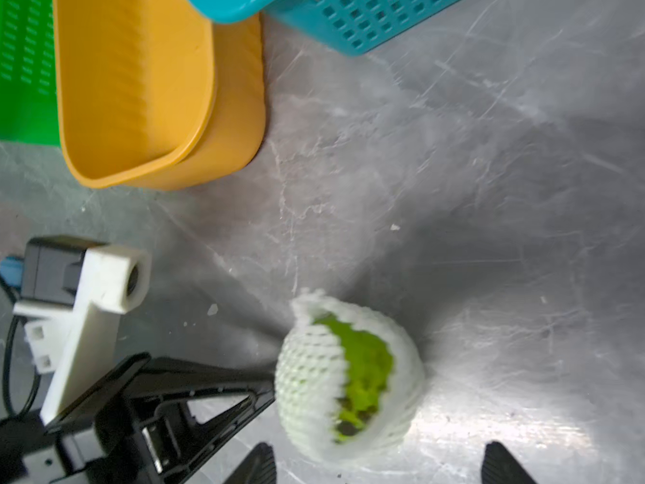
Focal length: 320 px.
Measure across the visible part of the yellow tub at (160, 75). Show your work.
Actual span ≈ 16.6 cm
Edge pixels: (57, 92), (263, 92)
Span in pixels = 263 − 57 = 206 px
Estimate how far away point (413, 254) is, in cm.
21.6
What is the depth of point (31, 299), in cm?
17.2
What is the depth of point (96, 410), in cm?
16.3
